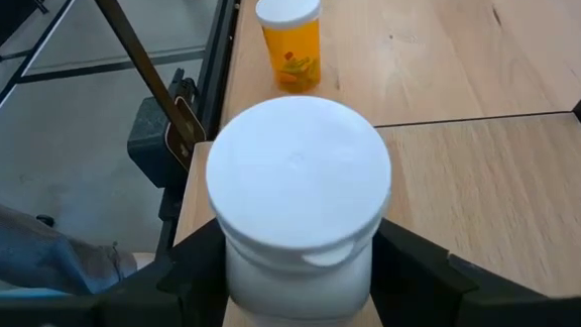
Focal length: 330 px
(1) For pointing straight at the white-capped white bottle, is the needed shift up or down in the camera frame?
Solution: Up.
